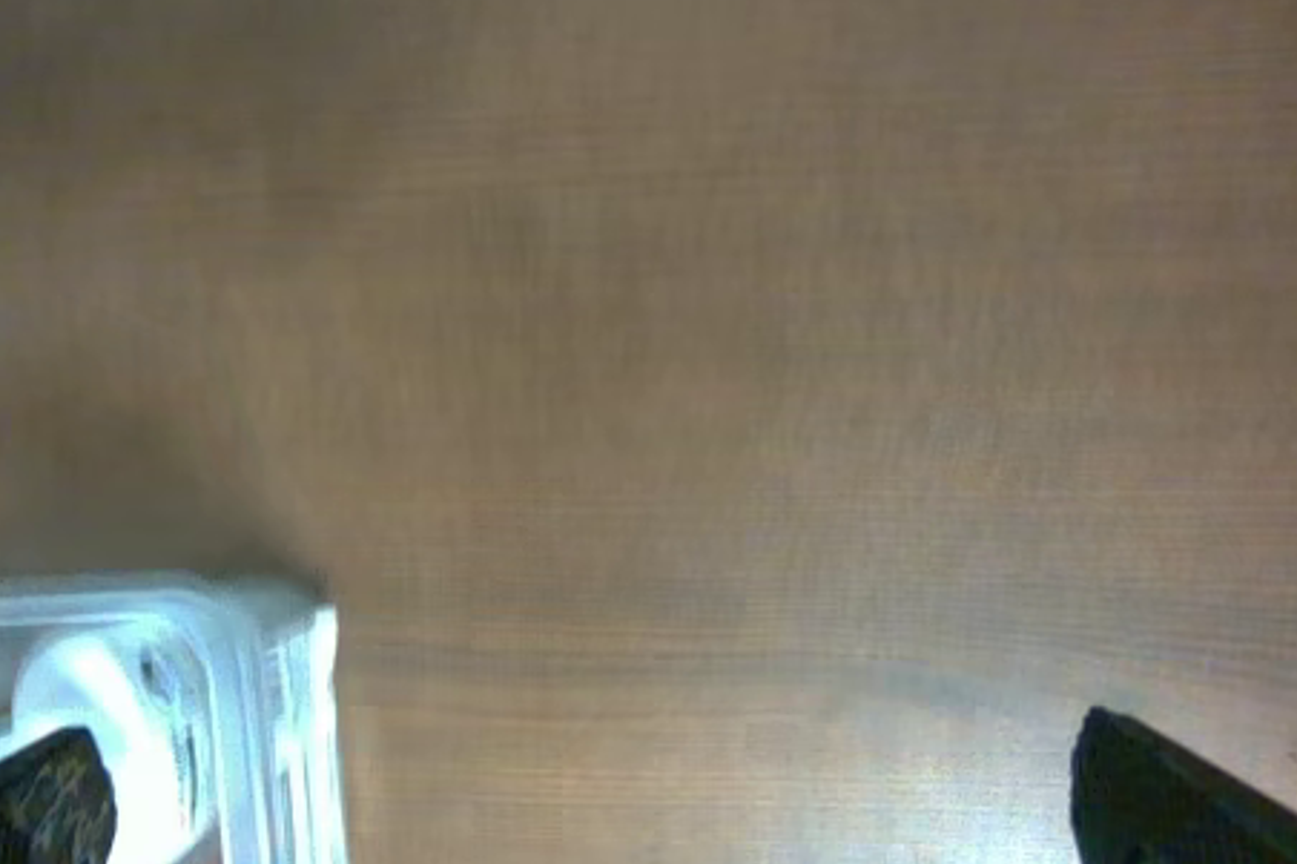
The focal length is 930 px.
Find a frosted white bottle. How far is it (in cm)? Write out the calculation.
Location: (113, 681)
Edge pixels: (74, 636), (189, 851)
Size in pixels = sqrt((189 - 74)**2 + (851 - 636)**2) = 244 px
Real size ~ 5.8 cm
Distance = focal length * real size / size in pixels = 930 * 5.8 / 244 = 22.1 cm
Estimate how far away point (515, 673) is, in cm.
30.5
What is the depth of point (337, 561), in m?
0.311
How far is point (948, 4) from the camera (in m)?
0.304
